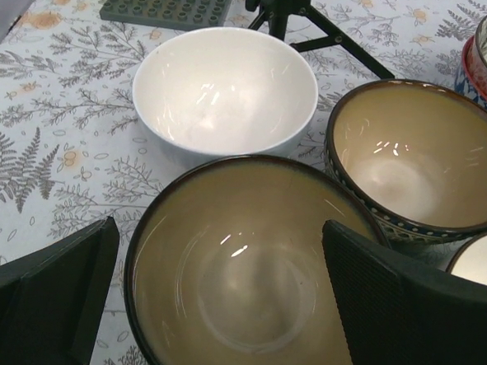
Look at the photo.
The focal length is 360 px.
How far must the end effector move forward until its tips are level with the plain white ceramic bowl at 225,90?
0.141m
